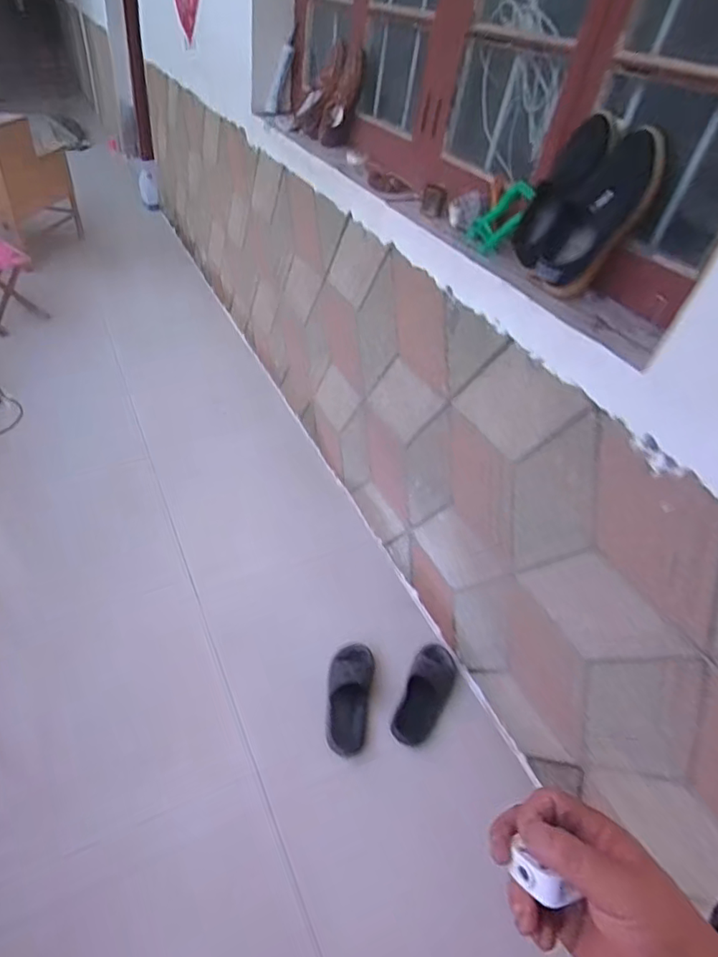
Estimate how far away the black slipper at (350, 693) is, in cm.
135.2
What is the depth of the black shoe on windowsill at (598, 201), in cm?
96.0
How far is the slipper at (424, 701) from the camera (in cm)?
136.3
